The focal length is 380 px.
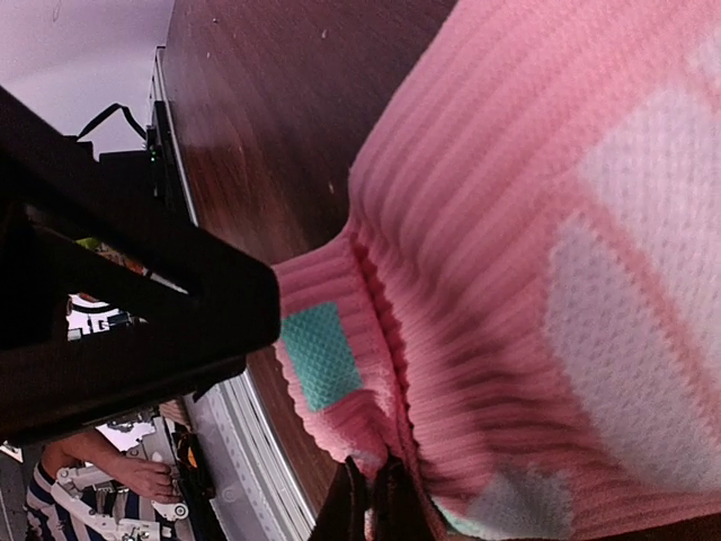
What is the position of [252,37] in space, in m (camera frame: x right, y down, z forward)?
(-0.051, -0.103, 0.145)

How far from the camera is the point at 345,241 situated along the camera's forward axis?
0.305 ft

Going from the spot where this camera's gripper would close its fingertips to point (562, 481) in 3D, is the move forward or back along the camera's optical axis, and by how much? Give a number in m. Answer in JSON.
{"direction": "back", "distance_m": 0.037}

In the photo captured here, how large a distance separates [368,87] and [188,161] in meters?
0.220

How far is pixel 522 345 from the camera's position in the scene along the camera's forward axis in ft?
0.192

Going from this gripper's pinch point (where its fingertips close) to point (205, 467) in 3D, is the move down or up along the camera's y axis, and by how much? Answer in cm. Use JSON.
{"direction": "down", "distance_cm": 21.2}

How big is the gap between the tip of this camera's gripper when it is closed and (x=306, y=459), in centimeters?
8.0

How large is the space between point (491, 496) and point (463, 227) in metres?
0.056

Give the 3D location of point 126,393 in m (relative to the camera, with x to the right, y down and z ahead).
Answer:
(-0.039, 0.020, 0.052)

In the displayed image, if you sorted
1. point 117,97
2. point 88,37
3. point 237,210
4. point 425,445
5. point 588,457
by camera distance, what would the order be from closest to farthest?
point 588,457 → point 425,445 → point 237,210 → point 88,37 → point 117,97

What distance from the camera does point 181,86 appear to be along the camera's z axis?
0.882ft

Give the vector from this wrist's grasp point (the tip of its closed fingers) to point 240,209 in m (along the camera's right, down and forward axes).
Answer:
(-0.062, -0.083, 0.082)

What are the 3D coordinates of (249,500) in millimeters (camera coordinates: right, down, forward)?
(-97, 193, 266)

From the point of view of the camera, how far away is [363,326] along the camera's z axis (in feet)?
0.287

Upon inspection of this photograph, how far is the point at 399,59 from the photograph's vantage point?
81mm

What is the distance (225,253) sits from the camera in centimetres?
7.0

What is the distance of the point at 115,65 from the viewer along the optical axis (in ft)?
1.229

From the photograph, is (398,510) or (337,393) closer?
(398,510)

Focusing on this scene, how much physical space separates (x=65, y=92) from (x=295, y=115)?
1.573 feet

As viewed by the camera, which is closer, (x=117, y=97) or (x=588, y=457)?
(x=588, y=457)

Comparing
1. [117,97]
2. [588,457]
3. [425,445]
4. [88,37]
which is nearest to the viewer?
[588,457]

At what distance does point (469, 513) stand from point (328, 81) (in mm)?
120

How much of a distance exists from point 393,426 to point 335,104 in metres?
0.088

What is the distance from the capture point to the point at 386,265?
86mm

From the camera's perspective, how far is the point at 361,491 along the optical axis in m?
0.075

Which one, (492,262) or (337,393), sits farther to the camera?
(337,393)
